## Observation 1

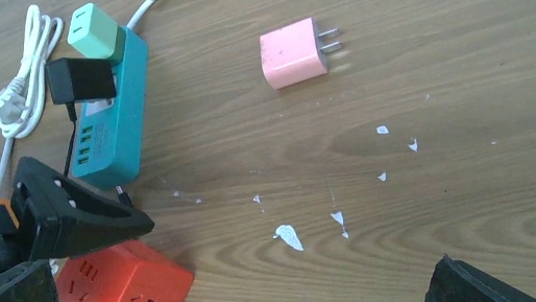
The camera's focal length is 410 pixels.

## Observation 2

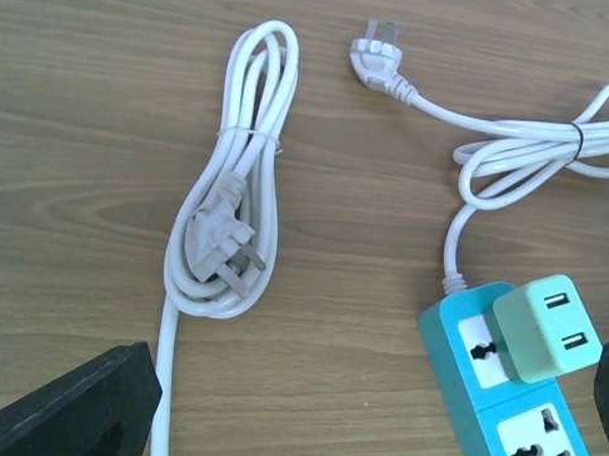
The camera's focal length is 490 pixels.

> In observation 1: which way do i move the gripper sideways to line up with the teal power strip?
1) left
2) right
1
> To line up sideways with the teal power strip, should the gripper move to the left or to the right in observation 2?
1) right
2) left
1
